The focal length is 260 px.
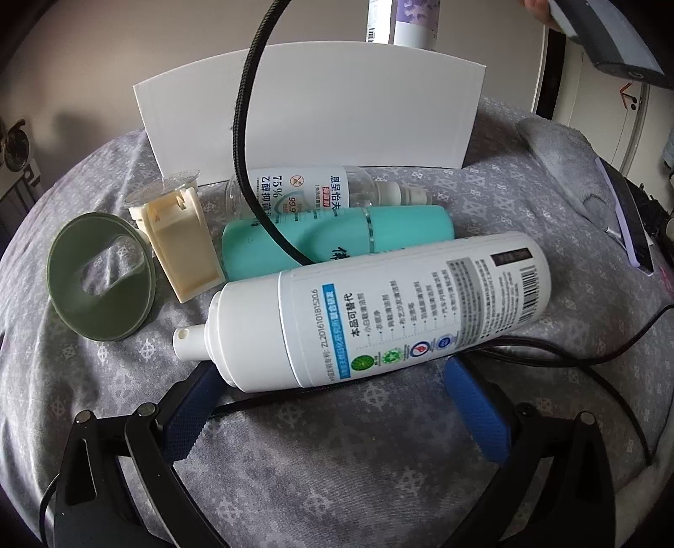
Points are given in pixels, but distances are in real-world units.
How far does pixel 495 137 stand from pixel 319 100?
27.0 centimetres

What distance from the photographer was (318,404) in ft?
0.308

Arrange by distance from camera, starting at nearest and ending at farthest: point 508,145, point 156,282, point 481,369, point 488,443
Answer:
point 488,443 → point 481,369 → point 156,282 → point 508,145

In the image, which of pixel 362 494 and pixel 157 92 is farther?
pixel 157 92

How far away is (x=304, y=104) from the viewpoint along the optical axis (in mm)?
140

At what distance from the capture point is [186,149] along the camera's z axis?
0.492 ft

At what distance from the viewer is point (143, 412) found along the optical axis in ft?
0.199

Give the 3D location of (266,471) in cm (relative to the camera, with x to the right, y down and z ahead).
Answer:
(-2.5, 7.2, 7.4)

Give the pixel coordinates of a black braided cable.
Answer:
(240, 126)

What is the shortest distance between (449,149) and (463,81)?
6.1 centimetres

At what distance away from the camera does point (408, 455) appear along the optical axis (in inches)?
3.10

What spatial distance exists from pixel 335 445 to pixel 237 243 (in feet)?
0.315

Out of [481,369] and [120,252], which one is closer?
[481,369]

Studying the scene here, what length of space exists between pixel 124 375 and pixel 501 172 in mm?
330

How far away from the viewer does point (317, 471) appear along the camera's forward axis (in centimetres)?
7.5

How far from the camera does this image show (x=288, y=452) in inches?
3.12

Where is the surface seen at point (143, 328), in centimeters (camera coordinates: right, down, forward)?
(-10.5, 2.8, 11.2)

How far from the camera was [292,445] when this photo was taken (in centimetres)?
8.1
